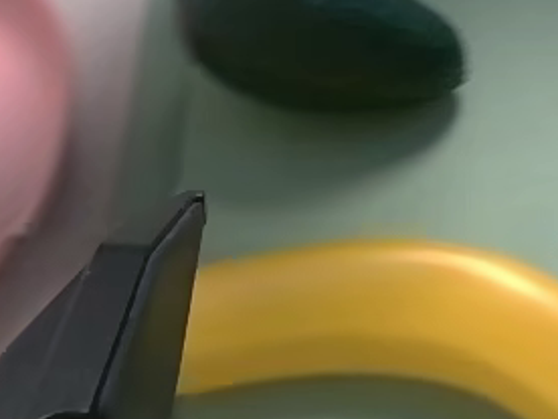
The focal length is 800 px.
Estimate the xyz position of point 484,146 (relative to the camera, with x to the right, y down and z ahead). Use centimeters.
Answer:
(6.4, -2.0, 24.4)

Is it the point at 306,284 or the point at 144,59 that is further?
the point at 144,59

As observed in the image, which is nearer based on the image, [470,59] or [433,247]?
[433,247]

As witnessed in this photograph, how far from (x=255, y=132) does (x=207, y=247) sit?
0.141ft

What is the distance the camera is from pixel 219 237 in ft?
0.801

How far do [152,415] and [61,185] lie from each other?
177 mm

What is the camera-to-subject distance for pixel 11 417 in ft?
0.262

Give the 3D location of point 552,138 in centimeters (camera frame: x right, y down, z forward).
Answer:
(8.5, -2.2, 24.1)

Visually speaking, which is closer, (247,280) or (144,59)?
(247,280)

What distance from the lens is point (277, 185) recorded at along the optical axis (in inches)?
9.83

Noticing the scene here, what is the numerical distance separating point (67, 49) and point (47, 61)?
0.016 m

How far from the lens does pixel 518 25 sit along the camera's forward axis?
265 mm

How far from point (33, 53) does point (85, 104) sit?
0.082 feet

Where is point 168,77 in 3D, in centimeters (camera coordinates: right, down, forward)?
(-3.8, -4.6, 28.1)

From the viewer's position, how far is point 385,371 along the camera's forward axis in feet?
0.644

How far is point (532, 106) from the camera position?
0.813ft

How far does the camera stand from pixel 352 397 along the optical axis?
0.681 ft

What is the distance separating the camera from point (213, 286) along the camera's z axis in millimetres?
200

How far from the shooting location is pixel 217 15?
234 mm

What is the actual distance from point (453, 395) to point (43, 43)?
17.8cm

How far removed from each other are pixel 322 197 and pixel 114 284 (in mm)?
152
